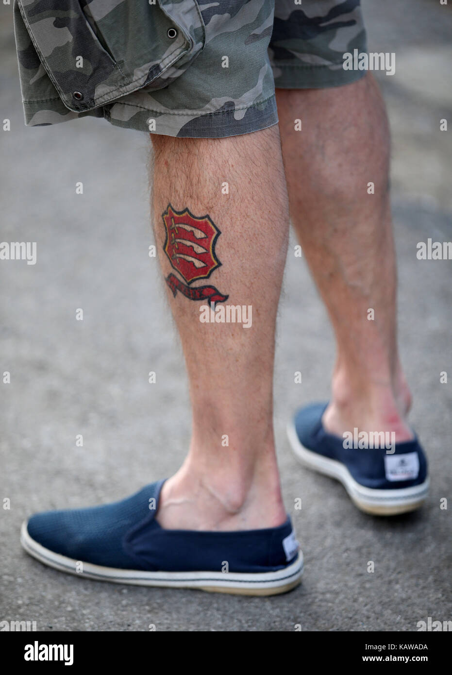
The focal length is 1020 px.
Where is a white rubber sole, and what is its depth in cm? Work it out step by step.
Position in the image: (172, 577)
Edge pixels: (26, 550), (295, 585)
Size in the image = √((295 - 26)² + (585 - 550)²) = 271 px
Physical size ≈ 27.9 cm
Distance from the camera = focal length · physical size / size in the image = 1020 · 27.9 / 271 = 105.0 cm
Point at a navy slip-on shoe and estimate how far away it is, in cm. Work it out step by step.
Position in the image: (162, 549)
Edge pixels: (23, 531), (302, 567)
Size in the image = √((302 - 23)² + (567 - 531)²) = 281 px
Physical size ≈ 29.1 cm
Distance from the camera = focal length · physical size / size in the image = 1020 · 29.1 / 281 = 105.6 cm
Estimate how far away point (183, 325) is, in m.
0.981
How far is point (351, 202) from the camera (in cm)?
111.0
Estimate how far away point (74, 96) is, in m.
0.907
